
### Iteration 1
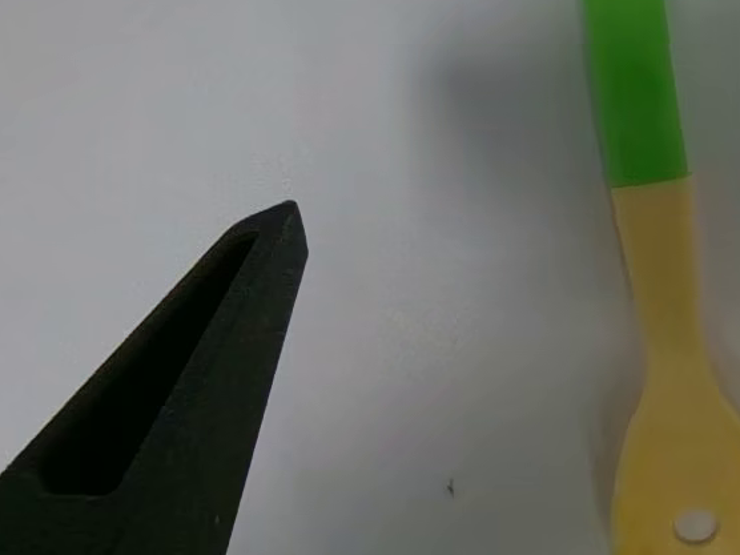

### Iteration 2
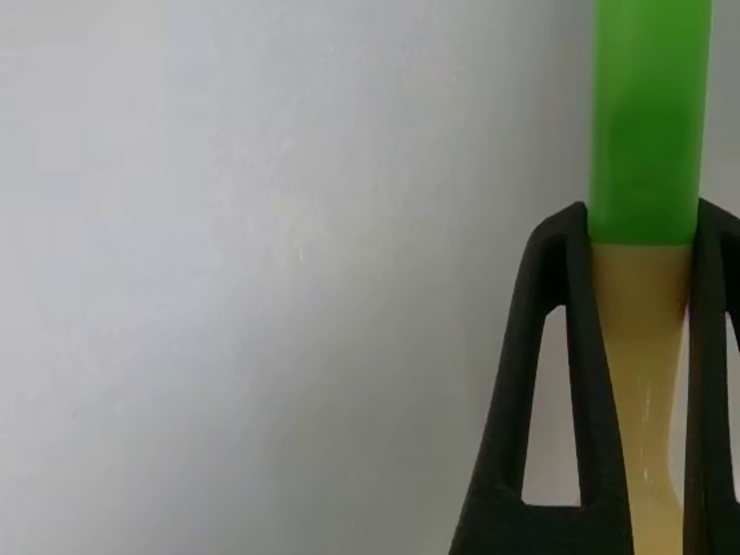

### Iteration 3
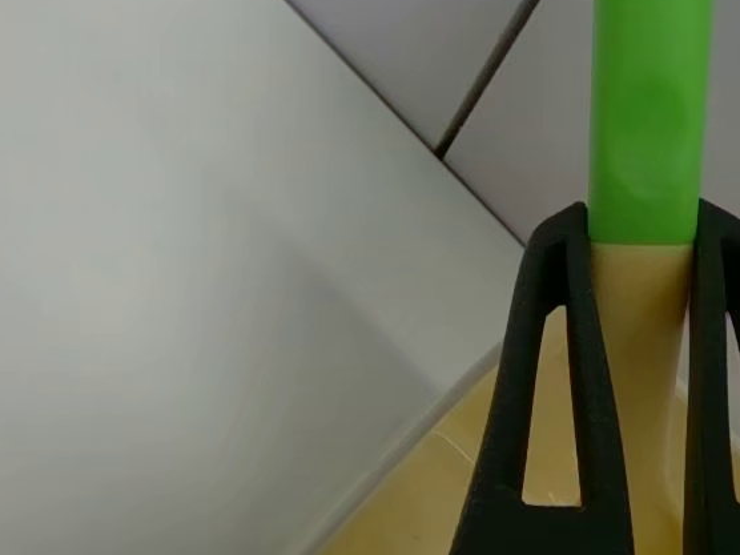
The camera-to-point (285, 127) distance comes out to 27.9 centimetres.
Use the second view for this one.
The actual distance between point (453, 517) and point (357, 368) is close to 4.2 centimetres.
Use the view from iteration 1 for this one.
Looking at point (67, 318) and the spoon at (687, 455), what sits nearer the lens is the spoon at (687, 455).
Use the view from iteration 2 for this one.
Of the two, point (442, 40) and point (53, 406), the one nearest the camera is point (442, 40).
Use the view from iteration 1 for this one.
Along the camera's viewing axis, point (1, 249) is 20.3 centimetres out.
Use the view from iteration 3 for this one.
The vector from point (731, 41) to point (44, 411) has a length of 19.3 centimetres.
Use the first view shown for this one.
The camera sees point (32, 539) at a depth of 7.5 centimetres.
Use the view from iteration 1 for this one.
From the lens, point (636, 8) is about 14.7 centimetres away.
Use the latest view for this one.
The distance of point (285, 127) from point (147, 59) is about 4.4 centimetres.
